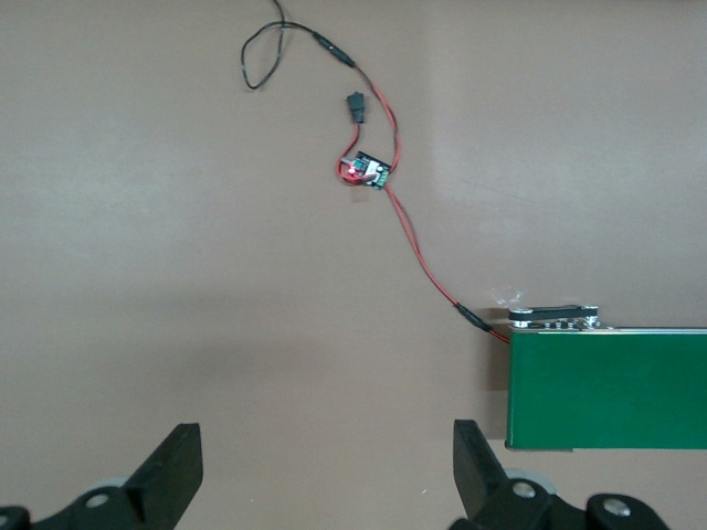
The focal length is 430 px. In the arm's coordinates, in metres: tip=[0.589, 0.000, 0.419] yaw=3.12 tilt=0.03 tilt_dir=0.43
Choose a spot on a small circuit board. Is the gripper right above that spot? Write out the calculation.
Small circuit board: at (365, 171)
Going straight down, the gripper lands at: (358, 283)
Gap right in the picture ≈ 0.012 m
Gap up in the picture ≈ 0.150 m
Picture right, in the arm's axes = (cos(yaw), sin(yaw)) = (cos(3.12), sin(3.12)) = (-1.000, 0.022)
Picture up, in the arm's axes = (-sin(yaw), cos(yaw)) = (-0.022, -1.000)
Move = gap right * picture right + gap up * picture up = 0.012 * (-1.000, 0.022) + 0.150 * (-0.022, -1.000) = (-0.015, -0.150) m
Target = tip + move = (0.589, 0.000) + (-0.015, -0.150) = (0.574, -0.150) m
Distance to move = sqrt((-0.015)^2 + (-0.150)^2) = 0.151 m
Lined up (within 0.02 m)? 0.151 >= 0.02, so no
